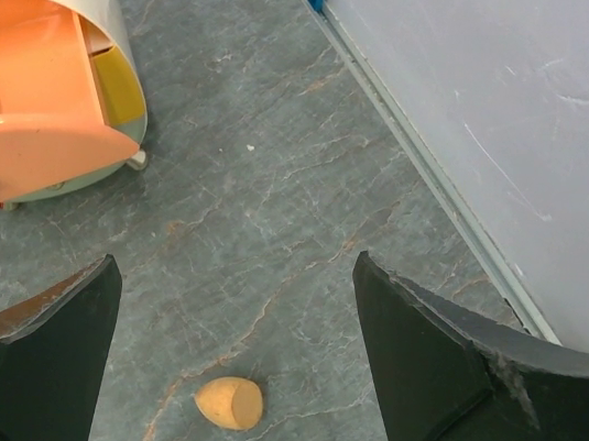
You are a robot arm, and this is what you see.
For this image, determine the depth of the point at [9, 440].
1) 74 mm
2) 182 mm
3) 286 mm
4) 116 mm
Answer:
1
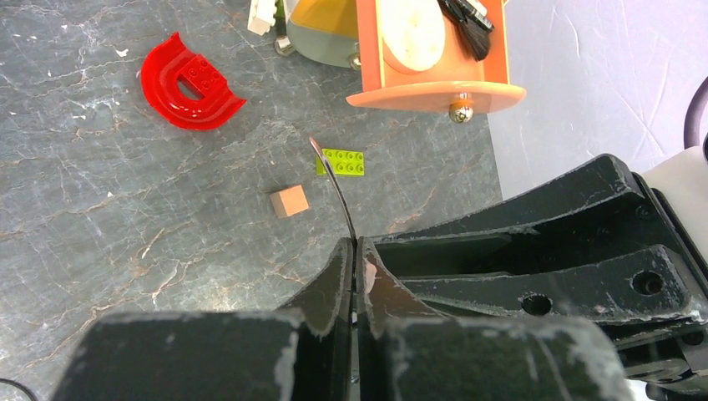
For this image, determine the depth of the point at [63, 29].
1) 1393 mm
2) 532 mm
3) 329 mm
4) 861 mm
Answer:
3
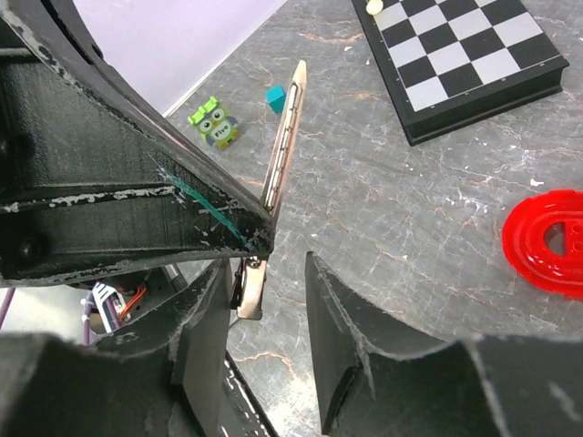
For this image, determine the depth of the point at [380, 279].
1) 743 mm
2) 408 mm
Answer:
2
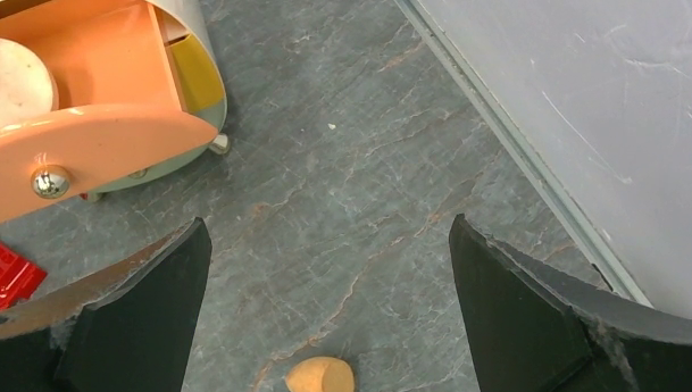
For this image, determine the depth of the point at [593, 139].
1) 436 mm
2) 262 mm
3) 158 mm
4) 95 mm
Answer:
1
